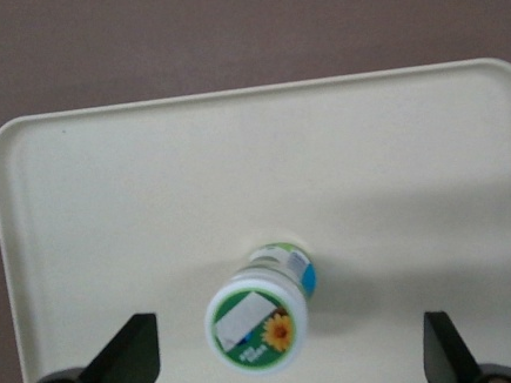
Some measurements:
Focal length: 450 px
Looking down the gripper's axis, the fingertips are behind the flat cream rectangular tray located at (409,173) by 0.163 meters.
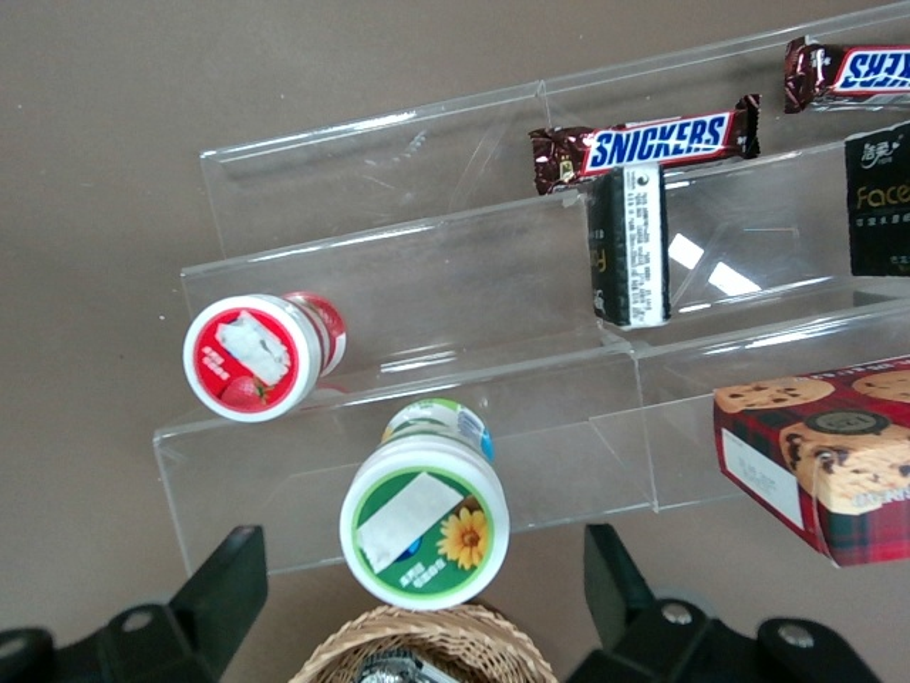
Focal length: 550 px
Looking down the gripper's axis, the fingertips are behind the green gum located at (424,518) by 0.017 meters.
